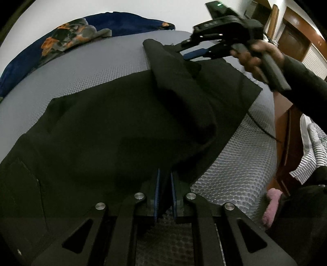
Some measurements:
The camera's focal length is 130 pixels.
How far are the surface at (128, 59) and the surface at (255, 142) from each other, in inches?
12.7 inches
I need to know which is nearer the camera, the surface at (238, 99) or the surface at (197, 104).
the surface at (197, 104)
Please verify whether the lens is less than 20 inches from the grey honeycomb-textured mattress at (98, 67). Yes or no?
yes
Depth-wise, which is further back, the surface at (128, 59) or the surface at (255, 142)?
the surface at (128, 59)
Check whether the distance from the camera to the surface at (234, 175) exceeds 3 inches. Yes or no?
yes
